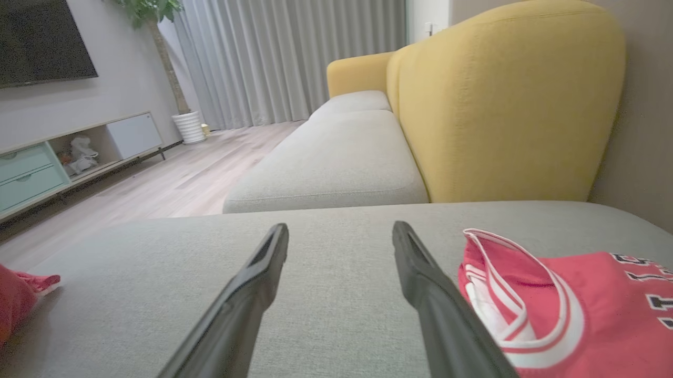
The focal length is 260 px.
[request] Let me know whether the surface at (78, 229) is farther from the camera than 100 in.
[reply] no
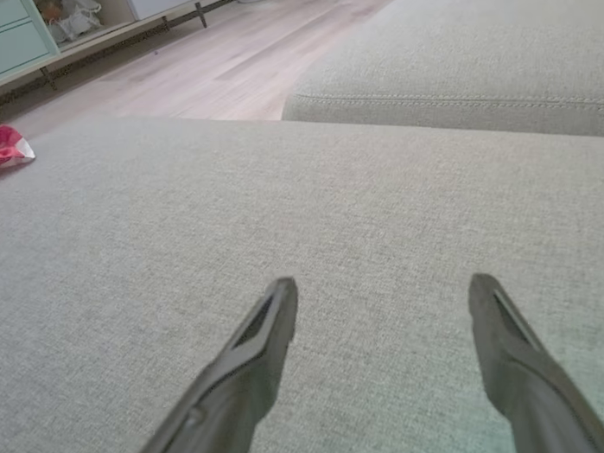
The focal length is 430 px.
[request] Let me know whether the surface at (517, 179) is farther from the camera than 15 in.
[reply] no
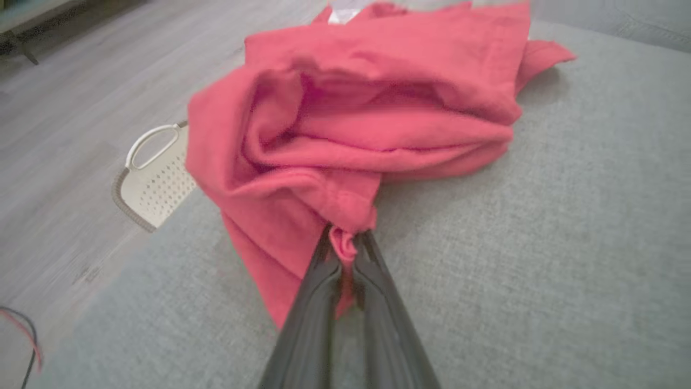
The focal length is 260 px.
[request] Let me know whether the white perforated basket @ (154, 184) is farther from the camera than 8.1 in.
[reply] yes
